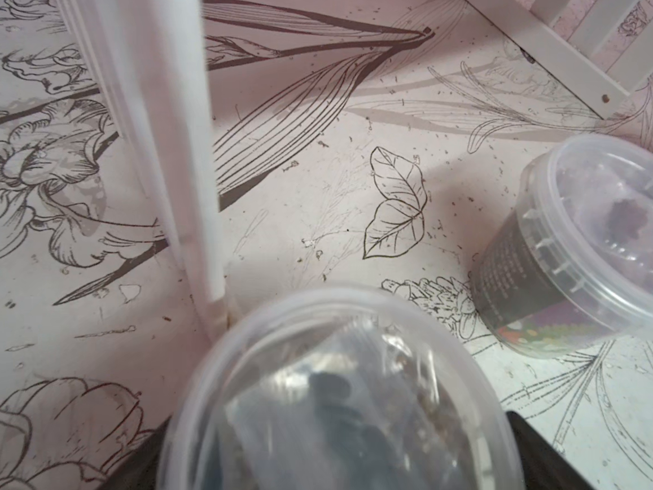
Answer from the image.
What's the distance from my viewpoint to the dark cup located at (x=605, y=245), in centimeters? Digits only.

11.6

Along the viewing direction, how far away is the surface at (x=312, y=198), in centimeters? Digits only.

18.1

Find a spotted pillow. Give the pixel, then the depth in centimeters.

Spotted pillow not visible

